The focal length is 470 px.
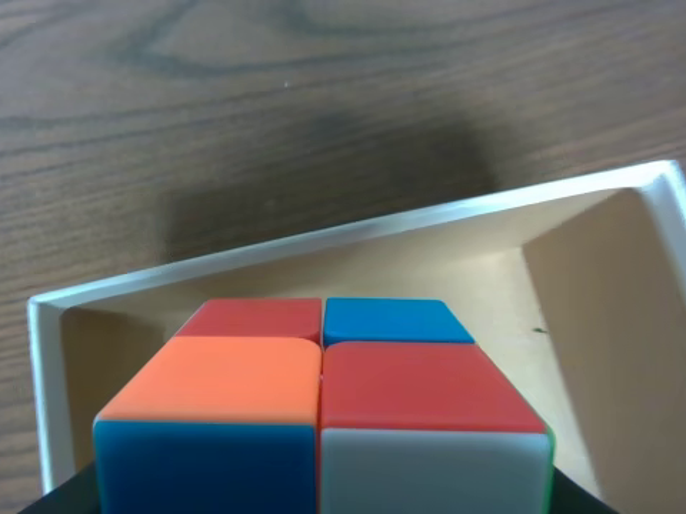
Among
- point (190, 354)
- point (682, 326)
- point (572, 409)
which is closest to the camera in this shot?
point (190, 354)

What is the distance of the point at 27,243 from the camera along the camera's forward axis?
0.745 feet

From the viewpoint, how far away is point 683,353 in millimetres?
138

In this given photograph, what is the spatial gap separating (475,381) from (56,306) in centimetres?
11.8

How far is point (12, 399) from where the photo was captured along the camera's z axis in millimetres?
210

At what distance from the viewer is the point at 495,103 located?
0.256m

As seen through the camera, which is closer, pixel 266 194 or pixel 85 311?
pixel 85 311

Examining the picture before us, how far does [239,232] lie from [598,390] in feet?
0.564

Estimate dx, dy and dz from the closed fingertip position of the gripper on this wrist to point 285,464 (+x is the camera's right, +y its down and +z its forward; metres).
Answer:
(0.000, -0.009, -0.039)

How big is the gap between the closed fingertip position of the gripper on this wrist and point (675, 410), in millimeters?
120

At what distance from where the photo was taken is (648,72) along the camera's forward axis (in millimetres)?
263

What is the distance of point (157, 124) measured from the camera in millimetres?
245

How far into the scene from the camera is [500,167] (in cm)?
24.7

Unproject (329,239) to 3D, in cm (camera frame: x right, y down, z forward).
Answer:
(-0.4, -0.5, 13.5)

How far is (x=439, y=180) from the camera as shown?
0.802 ft

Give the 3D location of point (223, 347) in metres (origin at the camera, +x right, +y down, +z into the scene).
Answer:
(-0.019, 0.015, 0.074)

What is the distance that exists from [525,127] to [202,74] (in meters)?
0.178

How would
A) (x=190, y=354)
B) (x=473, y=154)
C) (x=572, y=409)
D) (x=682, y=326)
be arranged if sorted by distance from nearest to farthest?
(x=190, y=354)
(x=682, y=326)
(x=572, y=409)
(x=473, y=154)

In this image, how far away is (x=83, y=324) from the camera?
14.0 centimetres

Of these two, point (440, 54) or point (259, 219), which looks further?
point (440, 54)

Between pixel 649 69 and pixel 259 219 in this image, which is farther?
pixel 649 69

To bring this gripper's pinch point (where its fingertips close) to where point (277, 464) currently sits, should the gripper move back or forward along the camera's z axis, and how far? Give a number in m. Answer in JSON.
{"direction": "back", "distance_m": 0.039}

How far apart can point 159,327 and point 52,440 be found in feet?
0.258

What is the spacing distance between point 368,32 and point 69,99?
171 mm

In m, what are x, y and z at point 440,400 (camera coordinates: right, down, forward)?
(0.013, 0.019, 0.061)

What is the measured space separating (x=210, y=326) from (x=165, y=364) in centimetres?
1.6

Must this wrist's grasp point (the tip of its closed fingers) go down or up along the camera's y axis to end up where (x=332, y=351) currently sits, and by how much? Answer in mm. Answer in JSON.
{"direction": "up", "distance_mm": 19}
